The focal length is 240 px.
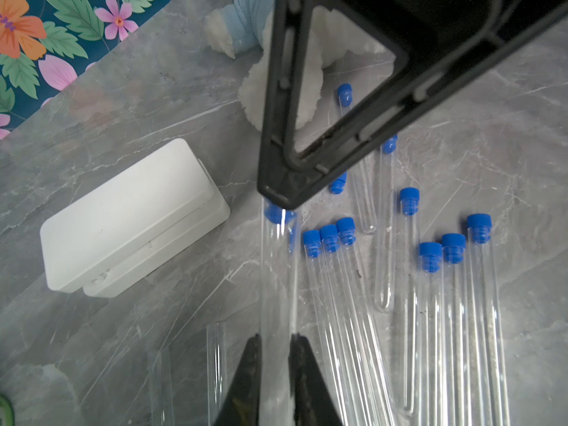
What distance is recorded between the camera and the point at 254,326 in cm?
19.6

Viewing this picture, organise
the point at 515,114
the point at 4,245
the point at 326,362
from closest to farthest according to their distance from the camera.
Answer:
the point at 326,362 → the point at 515,114 → the point at 4,245

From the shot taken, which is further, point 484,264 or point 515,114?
point 515,114

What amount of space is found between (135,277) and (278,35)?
227 millimetres

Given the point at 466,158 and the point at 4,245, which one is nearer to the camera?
the point at 466,158

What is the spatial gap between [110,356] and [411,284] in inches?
10.16

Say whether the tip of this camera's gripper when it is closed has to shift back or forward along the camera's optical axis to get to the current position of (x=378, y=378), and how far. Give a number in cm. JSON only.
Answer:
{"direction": "forward", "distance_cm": 7.6}

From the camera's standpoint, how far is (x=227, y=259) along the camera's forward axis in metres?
0.221

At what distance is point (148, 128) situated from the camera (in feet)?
0.980

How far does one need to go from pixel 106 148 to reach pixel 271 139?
1.024ft

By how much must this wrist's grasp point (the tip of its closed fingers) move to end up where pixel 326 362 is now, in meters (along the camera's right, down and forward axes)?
(0.032, 0.055, 0.085)

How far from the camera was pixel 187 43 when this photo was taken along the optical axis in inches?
13.97

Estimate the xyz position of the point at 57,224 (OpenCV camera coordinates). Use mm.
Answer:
(-187, 9, 196)

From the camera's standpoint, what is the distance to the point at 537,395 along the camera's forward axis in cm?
15.7

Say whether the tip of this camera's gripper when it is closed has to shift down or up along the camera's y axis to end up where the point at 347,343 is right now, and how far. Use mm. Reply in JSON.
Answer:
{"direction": "down", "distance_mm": 43}

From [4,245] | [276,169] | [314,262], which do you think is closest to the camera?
[276,169]

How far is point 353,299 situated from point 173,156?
189mm

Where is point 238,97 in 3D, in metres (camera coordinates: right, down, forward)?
(-0.058, -0.134, 0.297)

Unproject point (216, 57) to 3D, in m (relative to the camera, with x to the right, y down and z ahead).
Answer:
(-0.095, -0.203, 0.333)

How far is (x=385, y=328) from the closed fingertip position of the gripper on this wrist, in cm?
12.1

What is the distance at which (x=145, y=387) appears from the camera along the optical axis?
0.625 feet

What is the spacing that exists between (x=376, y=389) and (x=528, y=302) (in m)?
0.128

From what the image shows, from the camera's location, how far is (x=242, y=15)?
11.13 inches

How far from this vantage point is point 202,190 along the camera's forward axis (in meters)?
0.190

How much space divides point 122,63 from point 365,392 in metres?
0.487

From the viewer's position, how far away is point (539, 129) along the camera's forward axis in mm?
225

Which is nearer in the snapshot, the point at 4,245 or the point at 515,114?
the point at 515,114
